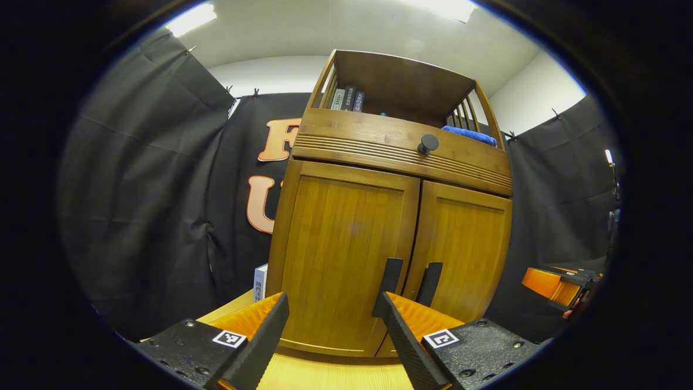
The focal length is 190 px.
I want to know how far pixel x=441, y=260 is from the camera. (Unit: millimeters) 330
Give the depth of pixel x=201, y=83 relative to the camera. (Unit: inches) 23.6
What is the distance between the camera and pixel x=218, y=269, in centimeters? 79.1
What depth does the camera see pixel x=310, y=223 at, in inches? 13.4
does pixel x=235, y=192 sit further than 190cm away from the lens No
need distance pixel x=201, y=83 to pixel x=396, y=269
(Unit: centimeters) 123.5
